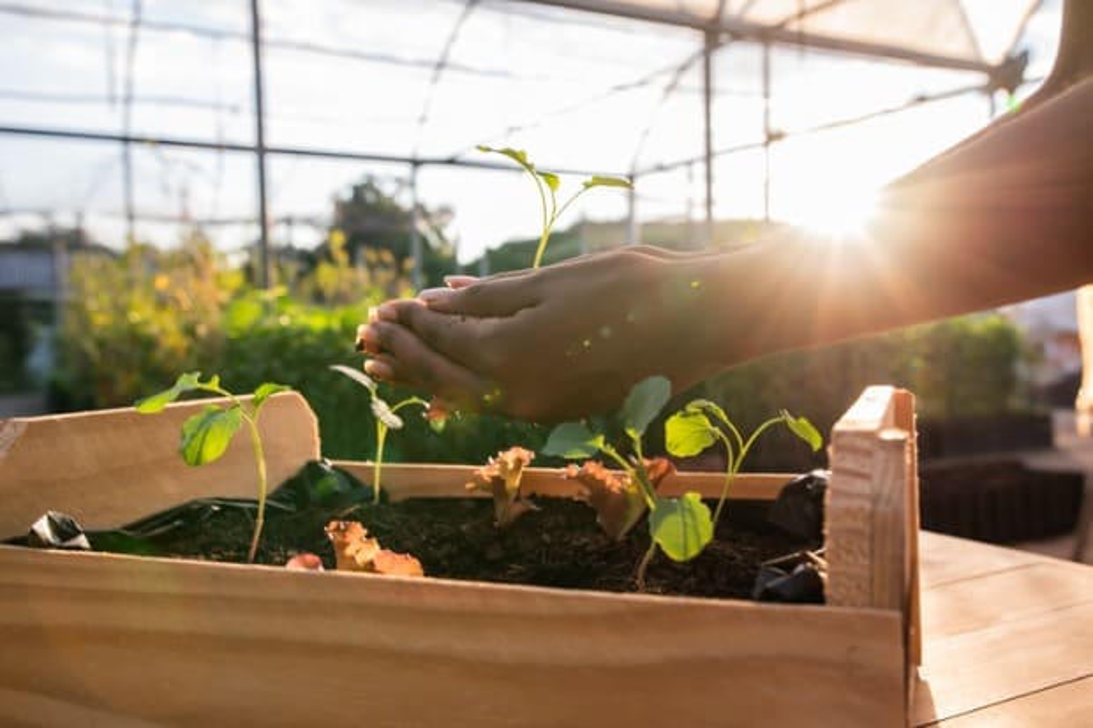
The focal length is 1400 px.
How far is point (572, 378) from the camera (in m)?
0.646
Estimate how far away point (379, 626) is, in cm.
58.1
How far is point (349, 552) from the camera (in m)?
0.663
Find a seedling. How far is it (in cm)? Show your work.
Location: (642, 473)
Edge pixels: (582, 483), (815, 430)
Size in the image = sqrt((815 - 582)**2 + (483 - 430)**2) = 239 px
True size ~ 11.3 cm
Distance = focal length * true size / size in the image = 1400 * 11.3 / 239 = 66.2 cm
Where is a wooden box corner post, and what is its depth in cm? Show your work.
Location: (877, 510)
Edge pixels: (873, 386), (908, 679)
Size in the image = sqrt((908 - 873)**2 + (679 - 386)**2) = 295 px
True size ~ 11.5 cm
Distance = focal length * true size / size in the image = 1400 * 11.5 / 295 = 54.6 cm
